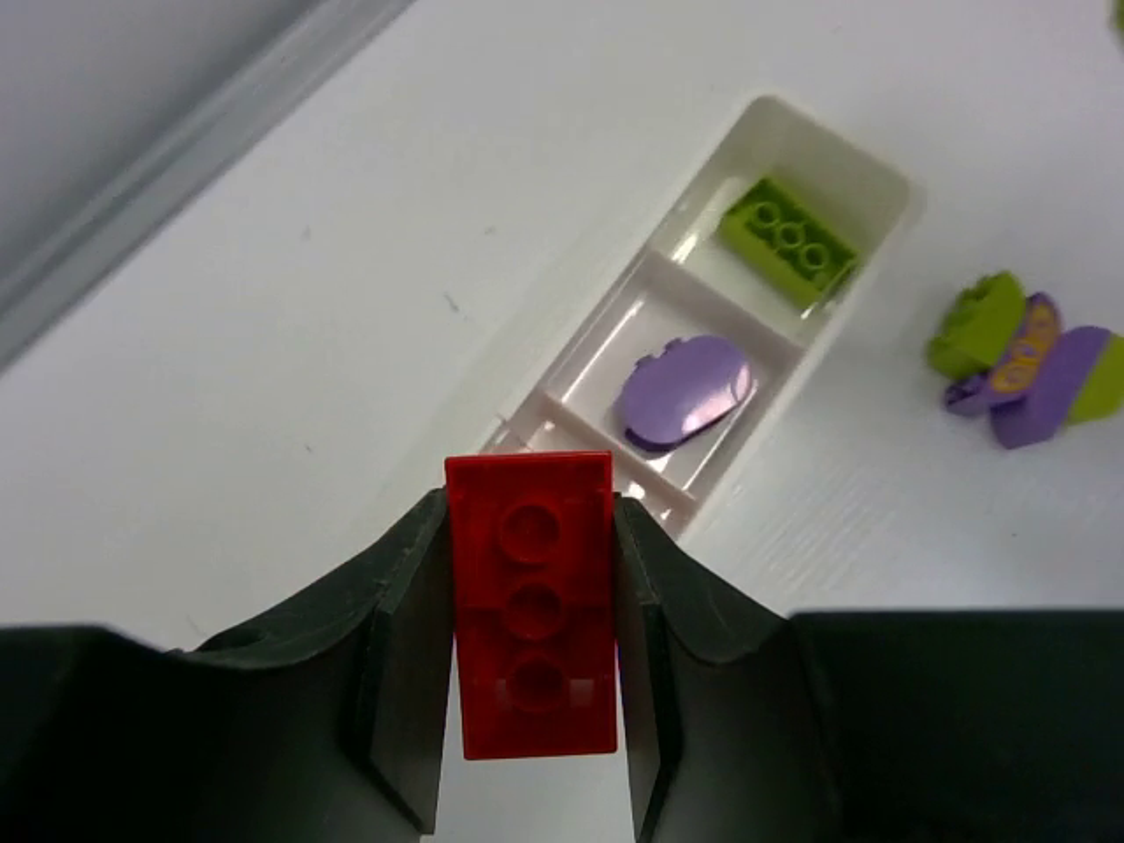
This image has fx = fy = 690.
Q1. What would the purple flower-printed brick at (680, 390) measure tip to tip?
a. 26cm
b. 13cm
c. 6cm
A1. c. 6cm

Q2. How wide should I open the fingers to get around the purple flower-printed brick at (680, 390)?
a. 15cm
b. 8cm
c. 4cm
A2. c. 4cm

